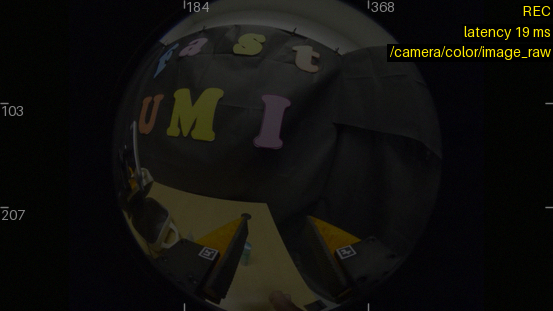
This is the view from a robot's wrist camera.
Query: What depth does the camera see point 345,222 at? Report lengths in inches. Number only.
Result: 27.0
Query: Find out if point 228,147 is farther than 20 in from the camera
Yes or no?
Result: yes
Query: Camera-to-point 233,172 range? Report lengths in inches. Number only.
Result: 26.9
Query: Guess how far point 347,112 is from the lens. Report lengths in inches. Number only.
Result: 29.0
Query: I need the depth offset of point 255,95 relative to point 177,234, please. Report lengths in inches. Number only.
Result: 12.6
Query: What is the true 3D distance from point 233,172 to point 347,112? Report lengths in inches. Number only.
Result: 31.4
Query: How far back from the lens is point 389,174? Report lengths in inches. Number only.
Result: 20.7
